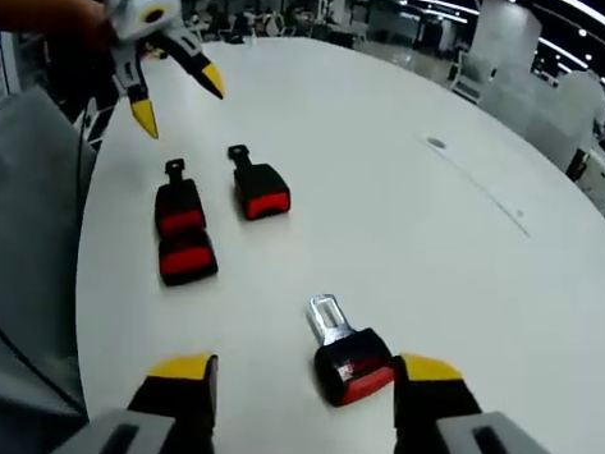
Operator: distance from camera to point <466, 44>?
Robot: approximately 3188 mm
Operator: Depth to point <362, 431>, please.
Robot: approximately 154 mm
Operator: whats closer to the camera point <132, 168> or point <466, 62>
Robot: point <132, 168>
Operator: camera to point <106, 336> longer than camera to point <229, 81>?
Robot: no
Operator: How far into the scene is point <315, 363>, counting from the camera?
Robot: approximately 182 mm
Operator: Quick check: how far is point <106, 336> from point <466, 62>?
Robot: approximately 3616 mm
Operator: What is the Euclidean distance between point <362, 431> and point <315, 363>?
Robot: approximately 67 mm
